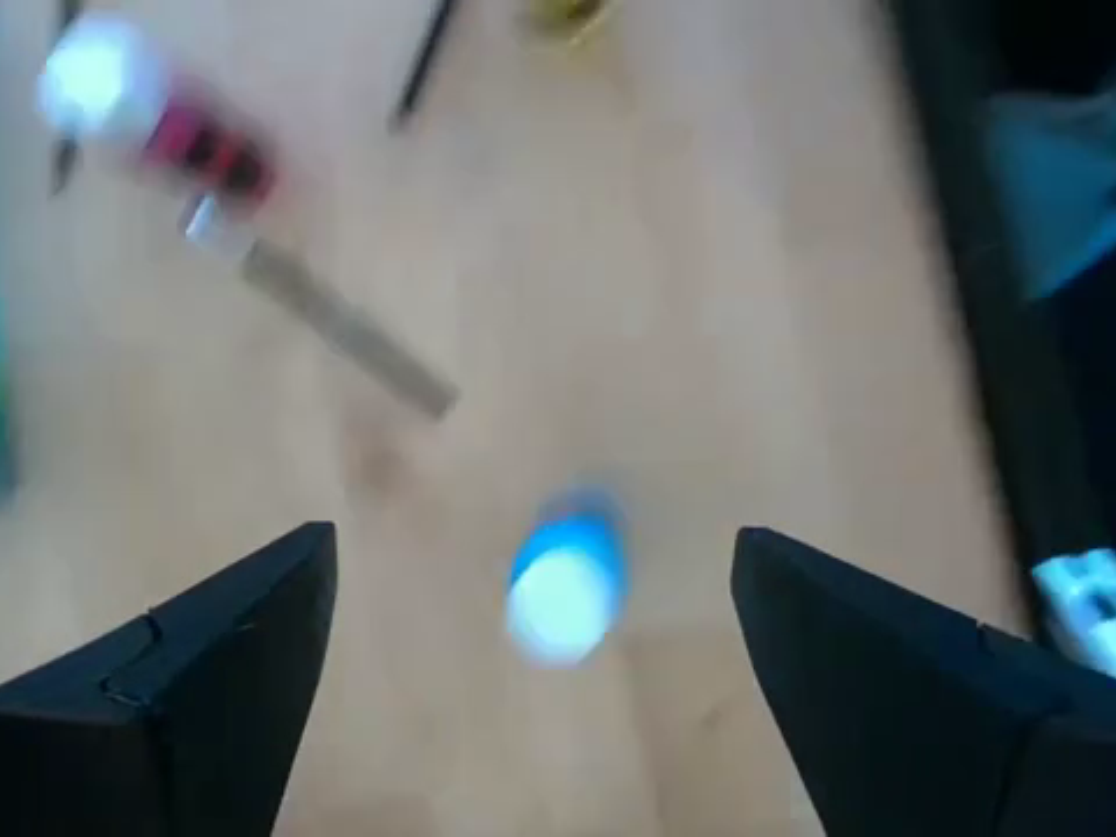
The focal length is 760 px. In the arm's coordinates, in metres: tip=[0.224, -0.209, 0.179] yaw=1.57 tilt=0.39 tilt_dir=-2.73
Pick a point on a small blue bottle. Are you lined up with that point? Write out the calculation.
Small blue bottle: at (561, 577)
Spot straight below the gripper: (567, 477)
Offset right in the image ~ 0.001 m
Offset up in the image ~ -0.021 m
Image right, in the arm's axes = (cos(yaw), sin(yaw)) = (cos(1.57), sin(1.57)) = (0.001, 1.000)
Image up, in the arm's axes = (-sin(yaw), cos(yaw)) = (-1.000, 0.001)
Move = offset right * image right + offset up * image up = 0.001 * (0.001, 1.000) + (-0.021) * (-1.000, 0.001) = (0.021, 0.001) m
New position = tip + move = (0.224, -0.209) + (0.021, 0.001) = (0.245, -0.208) m
Distance to move = sqrt(0.021**2 + 0.001**2) = 0.021 m
Lined up (within 0.02 m)? 0.021 >= 0.02, so no
